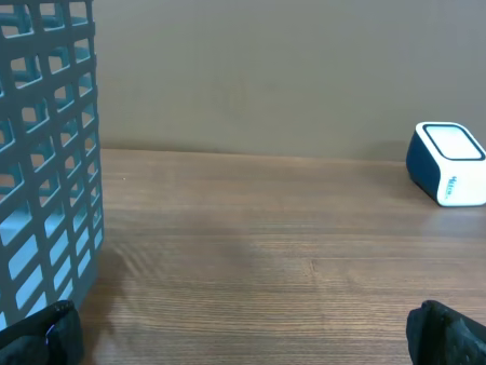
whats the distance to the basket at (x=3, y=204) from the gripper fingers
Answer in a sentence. Measured from the fingertips, the basket is 0.140 m away.
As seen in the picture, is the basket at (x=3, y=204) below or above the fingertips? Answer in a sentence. The basket at (x=3, y=204) appears above the fingertips in the picture.
